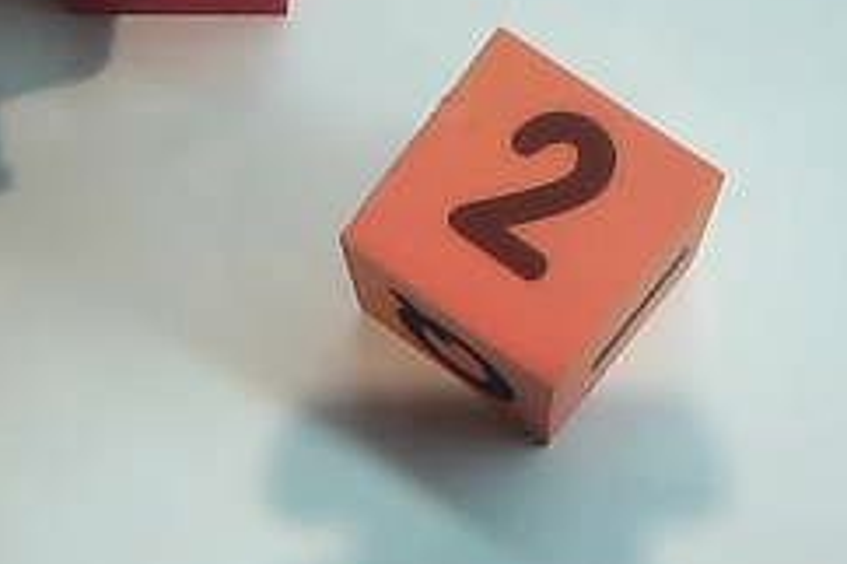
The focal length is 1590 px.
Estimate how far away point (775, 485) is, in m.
0.328
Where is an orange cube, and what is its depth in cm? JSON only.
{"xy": [519, 239], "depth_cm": 29.2}
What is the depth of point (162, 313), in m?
0.353
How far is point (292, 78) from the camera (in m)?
0.358
